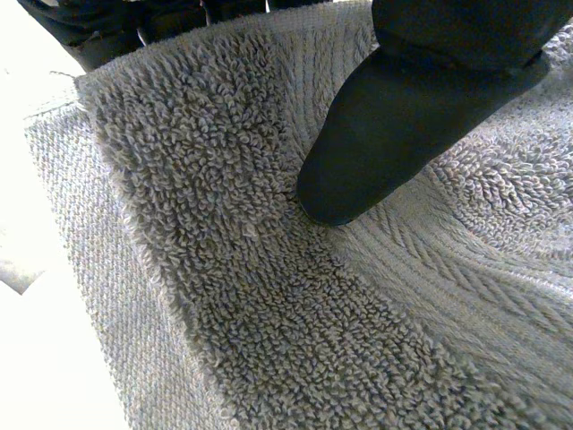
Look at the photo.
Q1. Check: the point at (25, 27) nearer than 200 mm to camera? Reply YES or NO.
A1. NO

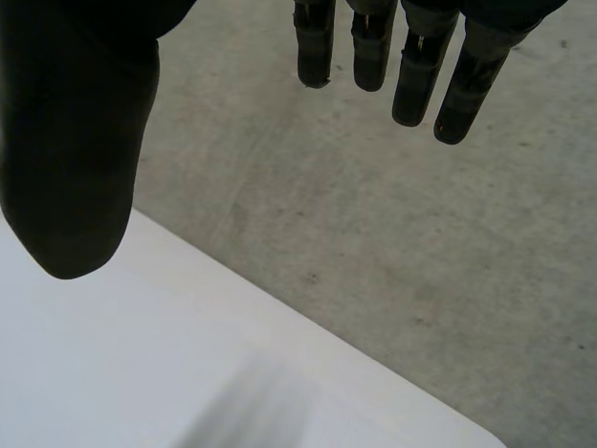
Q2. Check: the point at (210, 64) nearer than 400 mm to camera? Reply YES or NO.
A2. NO

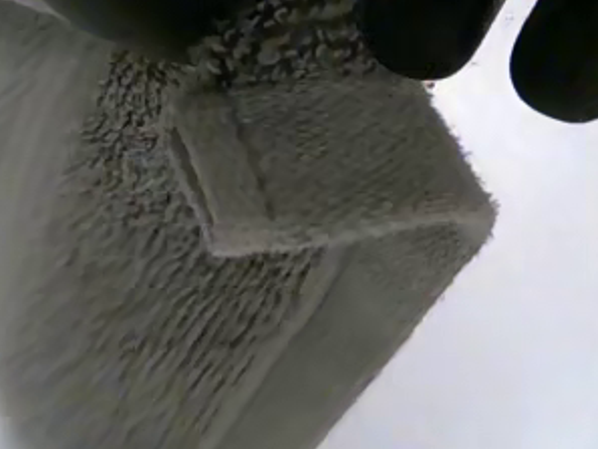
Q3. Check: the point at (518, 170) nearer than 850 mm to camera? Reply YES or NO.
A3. YES

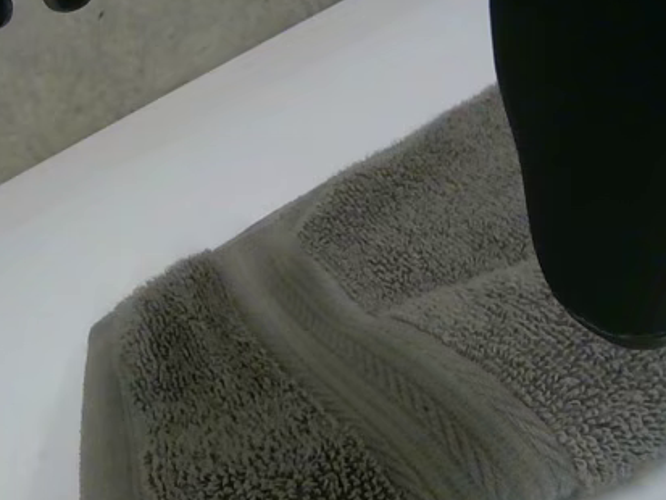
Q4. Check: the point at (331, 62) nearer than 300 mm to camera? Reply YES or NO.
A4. NO

